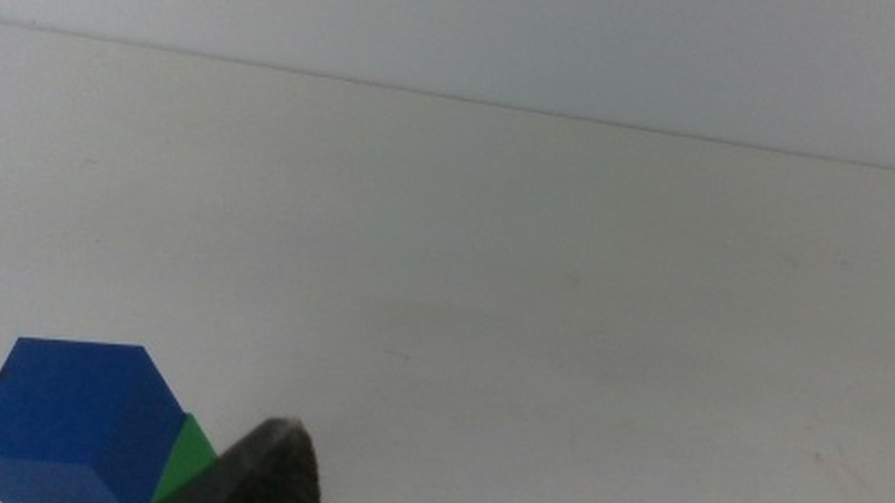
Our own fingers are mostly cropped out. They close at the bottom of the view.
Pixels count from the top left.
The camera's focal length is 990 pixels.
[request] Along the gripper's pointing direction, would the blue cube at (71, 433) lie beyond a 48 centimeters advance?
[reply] No.
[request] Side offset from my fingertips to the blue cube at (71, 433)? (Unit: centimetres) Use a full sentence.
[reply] The left/right gap between the gripper fingers and the blue cube at (71, 433) measures 19.0 centimeters left.
